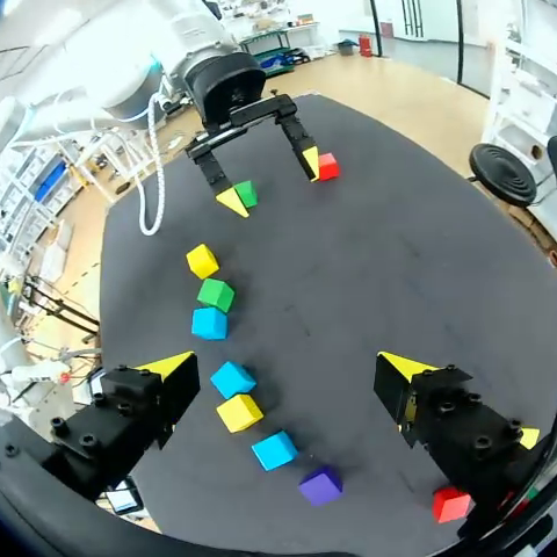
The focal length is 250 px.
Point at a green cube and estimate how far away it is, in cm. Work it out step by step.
Location: (216, 295)
Opposite edges: (200, 287), (233, 301)
Apparent size = √((233 - 200)² + (301 - 287)²) = 36 px
Real size ≈ 4.3 cm
Distance = focal length · real size / apparent size = 250 · 4.3 / 36 = 29.9 cm
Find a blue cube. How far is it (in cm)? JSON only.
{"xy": [276, 451], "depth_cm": 17.9}
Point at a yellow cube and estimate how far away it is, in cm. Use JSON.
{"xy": [201, 260], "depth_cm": 30.9}
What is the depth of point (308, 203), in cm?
35.4
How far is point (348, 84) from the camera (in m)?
2.242
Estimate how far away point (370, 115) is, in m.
1.774
